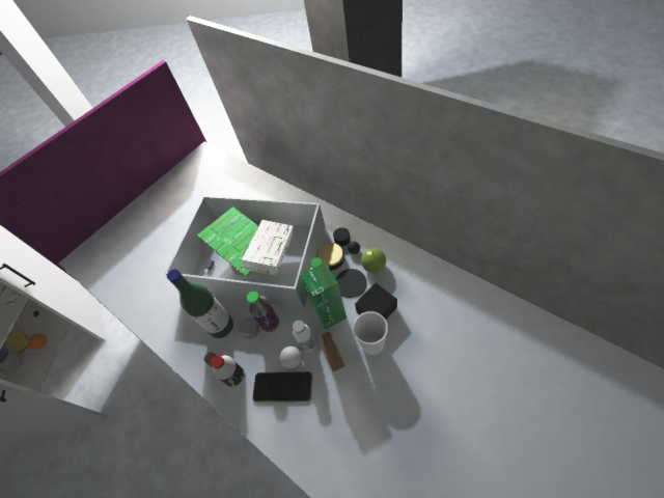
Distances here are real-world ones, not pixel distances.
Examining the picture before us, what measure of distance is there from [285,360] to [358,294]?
0.283 meters

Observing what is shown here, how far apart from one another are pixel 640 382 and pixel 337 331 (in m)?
0.734

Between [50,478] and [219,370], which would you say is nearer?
[219,370]

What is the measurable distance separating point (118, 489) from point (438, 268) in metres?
1.478

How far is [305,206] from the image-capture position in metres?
1.227

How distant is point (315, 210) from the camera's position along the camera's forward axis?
1193 millimetres

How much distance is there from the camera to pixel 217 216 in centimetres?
137.4

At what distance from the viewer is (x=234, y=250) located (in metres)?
1.179

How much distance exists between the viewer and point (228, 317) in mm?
1118

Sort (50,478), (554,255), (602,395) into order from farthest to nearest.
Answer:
(50,478)
(554,255)
(602,395)

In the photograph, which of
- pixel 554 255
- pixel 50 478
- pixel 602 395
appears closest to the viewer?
pixel 602 395

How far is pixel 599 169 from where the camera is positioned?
0.843m

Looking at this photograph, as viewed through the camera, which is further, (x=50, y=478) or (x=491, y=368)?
(x=50, y=478)

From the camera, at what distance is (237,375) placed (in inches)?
39.48

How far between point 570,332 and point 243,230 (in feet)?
3.121

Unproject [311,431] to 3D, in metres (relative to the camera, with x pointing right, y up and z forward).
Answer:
(-0.049, -0.445, 0.958)

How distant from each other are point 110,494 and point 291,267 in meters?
1.180

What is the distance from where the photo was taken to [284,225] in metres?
1.200

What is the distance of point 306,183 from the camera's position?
67.39 inches

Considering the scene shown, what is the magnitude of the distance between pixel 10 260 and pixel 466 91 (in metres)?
2.584

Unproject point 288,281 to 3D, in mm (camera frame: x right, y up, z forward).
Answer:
(-132, -100, 1202)

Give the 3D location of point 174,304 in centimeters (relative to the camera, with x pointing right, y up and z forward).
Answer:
(-48.8, -17.2, 121.6)
